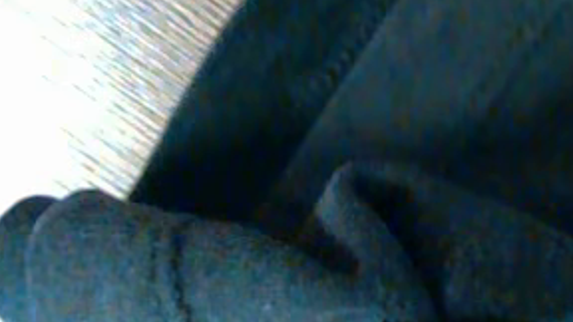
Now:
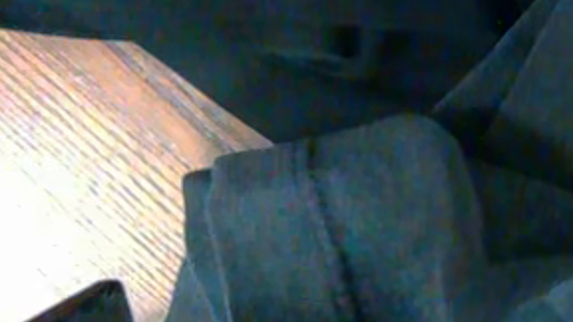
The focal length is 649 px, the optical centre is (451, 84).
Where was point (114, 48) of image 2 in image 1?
out of view
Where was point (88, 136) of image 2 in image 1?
out of view
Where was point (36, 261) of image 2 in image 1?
out of view
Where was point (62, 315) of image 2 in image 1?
on the gripper
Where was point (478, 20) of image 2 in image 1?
out of view
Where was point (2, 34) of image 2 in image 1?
out of view
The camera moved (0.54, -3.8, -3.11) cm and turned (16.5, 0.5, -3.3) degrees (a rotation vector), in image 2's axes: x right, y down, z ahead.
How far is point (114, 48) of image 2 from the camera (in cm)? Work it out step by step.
In image 1: out of view, so can't triangulate
Estimated depth ≈ 16.4 cm
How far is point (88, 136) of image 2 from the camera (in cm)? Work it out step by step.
In image 1: out of view, so can't triangulate
Estimated depth ≈ 16.2 cm
